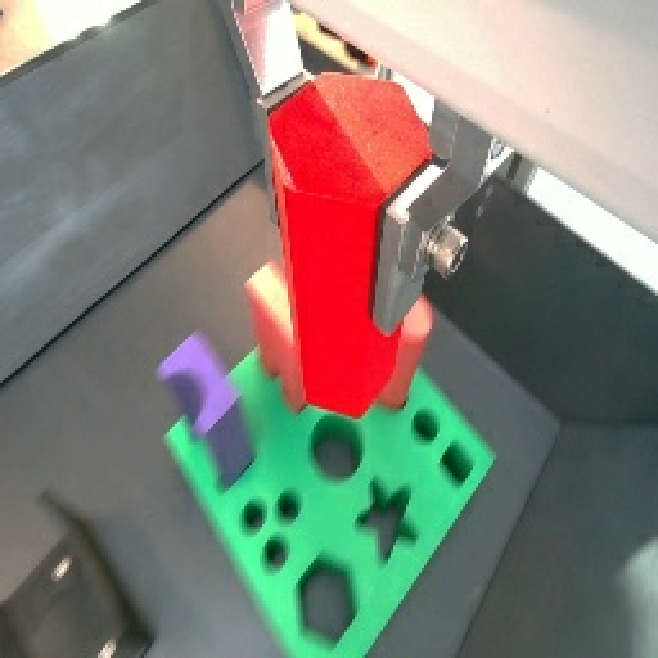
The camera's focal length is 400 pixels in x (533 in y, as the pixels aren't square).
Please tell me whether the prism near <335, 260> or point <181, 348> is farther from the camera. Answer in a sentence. I think point <181, 348>.
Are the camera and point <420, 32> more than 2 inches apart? yes
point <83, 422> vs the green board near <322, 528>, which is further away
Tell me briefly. Point <83, 422>, I'd say.
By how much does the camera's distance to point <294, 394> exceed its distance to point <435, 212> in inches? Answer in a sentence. My estimate is 10.9 inches.
